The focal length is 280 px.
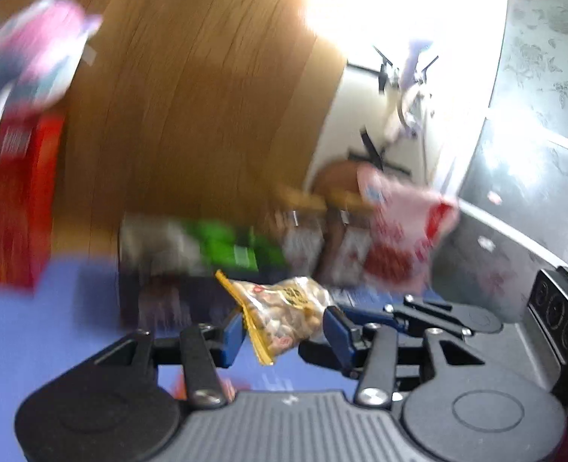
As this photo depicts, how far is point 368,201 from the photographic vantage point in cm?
48.7

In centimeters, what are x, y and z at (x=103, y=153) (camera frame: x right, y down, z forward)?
(-25.5, -11.3, 32.8)

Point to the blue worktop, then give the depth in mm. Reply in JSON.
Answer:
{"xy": [57, 309], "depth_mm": 223}

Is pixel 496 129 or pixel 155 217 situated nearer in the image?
pixel 155 217

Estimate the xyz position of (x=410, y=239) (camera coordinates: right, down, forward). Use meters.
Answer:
(0.251, 0.015, 0.518)

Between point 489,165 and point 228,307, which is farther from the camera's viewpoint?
point 489,165

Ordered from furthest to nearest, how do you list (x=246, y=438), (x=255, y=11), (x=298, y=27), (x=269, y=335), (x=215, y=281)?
(x=298, y=27)
(x=255, y=11)
(x=215, y=281)
(x=269, y=335)
(x=246, y=438)

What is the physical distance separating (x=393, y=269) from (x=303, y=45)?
17.77 inches

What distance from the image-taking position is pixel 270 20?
338 millimetres

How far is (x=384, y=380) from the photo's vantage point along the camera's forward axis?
0.062 metres

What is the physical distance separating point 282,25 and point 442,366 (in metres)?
0.460

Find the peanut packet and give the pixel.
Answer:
(283,316)

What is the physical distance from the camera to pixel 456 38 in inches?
20.75

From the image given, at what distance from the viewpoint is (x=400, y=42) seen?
1.334 feet

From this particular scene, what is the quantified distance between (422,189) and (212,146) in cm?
41.4

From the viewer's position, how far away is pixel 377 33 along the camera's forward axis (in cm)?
43.5

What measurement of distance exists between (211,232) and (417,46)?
46.9cm

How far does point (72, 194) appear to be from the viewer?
324mm

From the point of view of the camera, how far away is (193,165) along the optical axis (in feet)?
1.325
